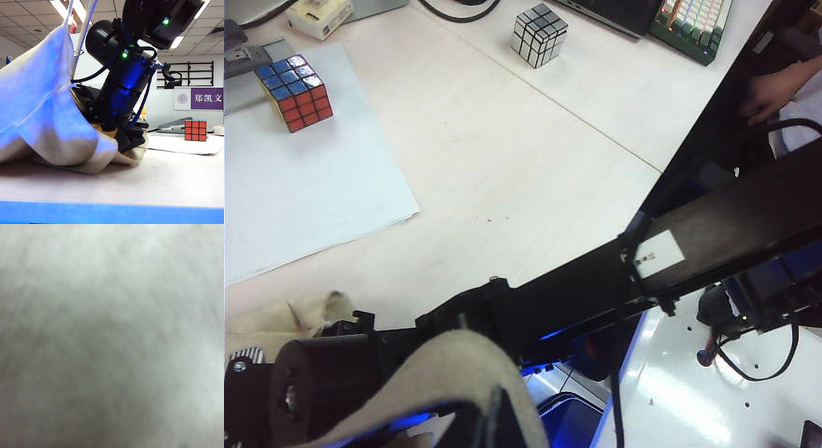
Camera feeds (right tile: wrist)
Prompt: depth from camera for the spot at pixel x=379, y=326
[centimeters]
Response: Approximately 46.6 cm.

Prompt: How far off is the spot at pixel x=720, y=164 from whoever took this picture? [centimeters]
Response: The spot at pixel x=720, y=164 sits about 92.7 cm away.

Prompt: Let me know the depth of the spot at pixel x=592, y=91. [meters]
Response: The camera is 0.689 m from the spot at pixel x=592, y=91.

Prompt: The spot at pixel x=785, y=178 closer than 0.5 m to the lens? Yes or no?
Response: yes

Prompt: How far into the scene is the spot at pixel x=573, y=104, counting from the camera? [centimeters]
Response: Somewhere near 66.7 cm.

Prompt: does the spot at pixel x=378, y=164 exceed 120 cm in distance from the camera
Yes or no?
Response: no

